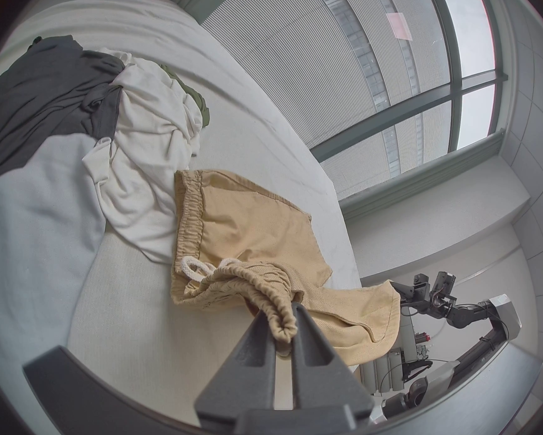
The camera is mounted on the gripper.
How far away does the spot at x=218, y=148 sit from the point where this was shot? 0.314 m
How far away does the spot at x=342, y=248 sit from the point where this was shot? 0.860 m
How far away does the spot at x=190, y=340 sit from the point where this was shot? 0.145 m
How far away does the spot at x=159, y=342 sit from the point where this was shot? 0.120 m
